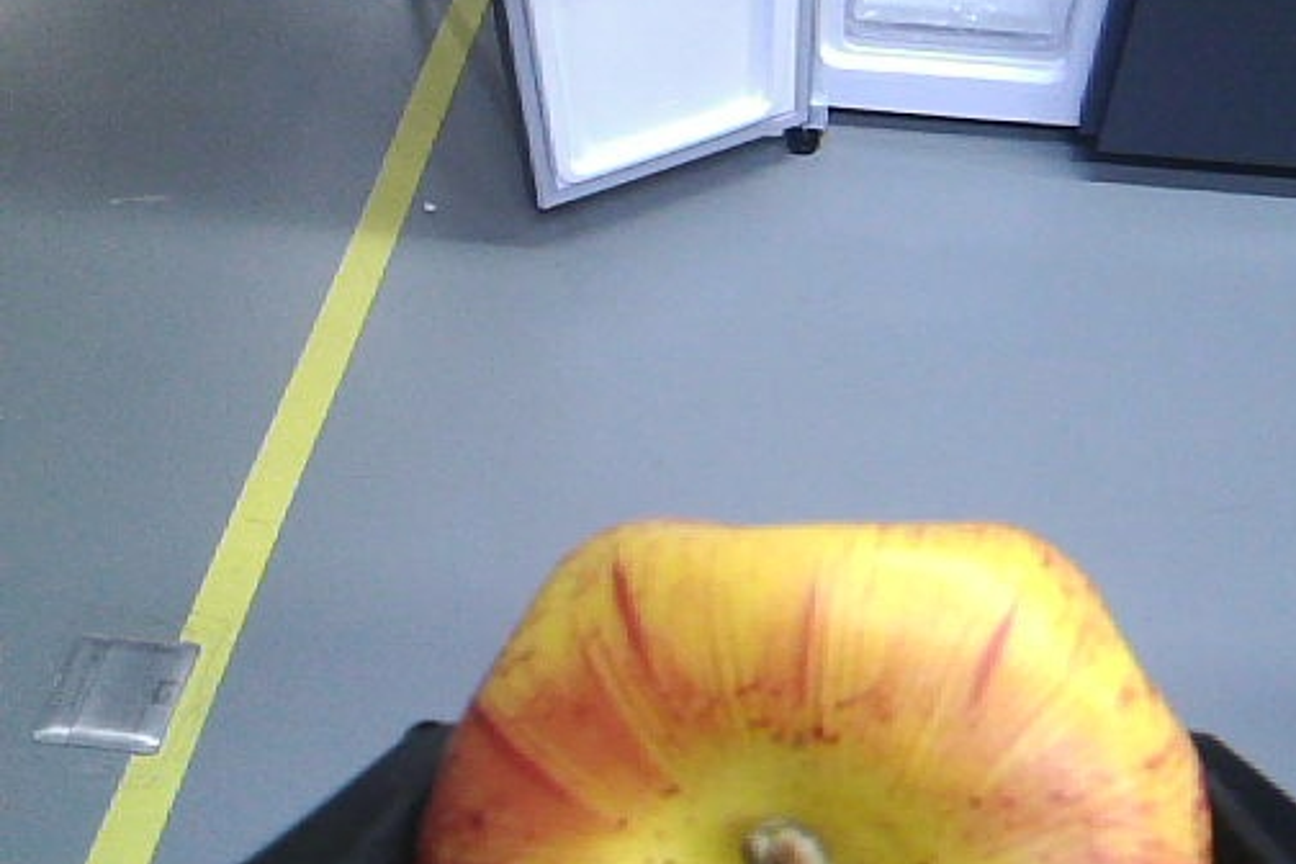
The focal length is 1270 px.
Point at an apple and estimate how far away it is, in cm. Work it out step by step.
Location: (813, 844)
Opposite edges: (420, 840), (1207, 840)
Apparent span = 1207 − 420 = 787 px
True span ≈ 6.1 cm
Distance = focal length × true span ÷ apparent span = 1270 × 6.1 ÷ 787 = 9.8 cm
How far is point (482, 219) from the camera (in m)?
1.609
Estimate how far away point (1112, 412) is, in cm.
146.2
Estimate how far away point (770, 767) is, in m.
0.099
